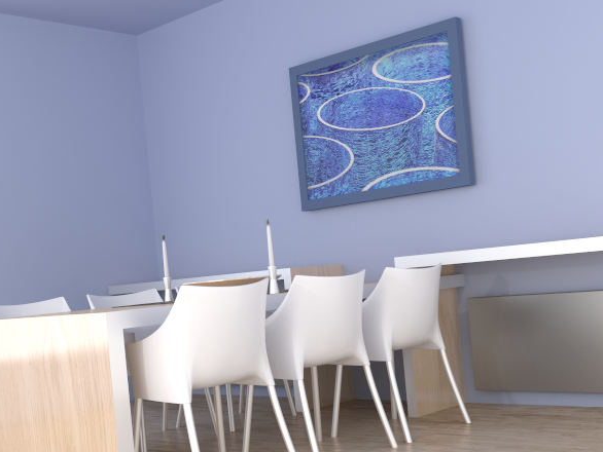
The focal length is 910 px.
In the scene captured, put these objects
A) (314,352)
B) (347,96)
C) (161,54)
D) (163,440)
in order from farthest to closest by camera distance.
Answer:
(161,54)
(347,96)
(163,440)
(314,352)

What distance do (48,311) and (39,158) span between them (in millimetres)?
1990

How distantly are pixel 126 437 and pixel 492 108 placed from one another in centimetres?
267

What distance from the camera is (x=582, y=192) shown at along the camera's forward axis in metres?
4.52

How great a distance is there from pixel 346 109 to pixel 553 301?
1737 millimetres

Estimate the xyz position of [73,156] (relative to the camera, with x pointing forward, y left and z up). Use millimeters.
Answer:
(6458, 1589, 481)

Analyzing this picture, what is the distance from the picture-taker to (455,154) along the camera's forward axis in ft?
16.3

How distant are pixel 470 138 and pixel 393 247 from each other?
0.81 m

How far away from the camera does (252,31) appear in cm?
612

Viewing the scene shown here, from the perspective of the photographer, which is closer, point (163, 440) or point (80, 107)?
point (163, 440)

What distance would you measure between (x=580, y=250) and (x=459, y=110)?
122 cm

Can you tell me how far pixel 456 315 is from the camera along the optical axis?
5.02 meters

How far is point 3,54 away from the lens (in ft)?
20.2

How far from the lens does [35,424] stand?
12.0 feet

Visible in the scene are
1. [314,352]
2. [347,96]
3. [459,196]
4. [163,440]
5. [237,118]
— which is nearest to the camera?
[314,352]

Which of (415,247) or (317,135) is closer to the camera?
(415,247)

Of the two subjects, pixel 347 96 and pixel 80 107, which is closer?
pixel 347 96

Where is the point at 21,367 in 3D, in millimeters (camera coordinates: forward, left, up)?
(3734, 1147, -580)

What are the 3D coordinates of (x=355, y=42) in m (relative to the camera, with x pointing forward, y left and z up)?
(5.52, -0.32, 1.09)

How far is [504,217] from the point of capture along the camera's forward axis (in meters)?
4.83

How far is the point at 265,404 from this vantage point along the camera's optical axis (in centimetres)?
571

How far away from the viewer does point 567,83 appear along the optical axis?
4.58 m

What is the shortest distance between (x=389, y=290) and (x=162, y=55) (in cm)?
336
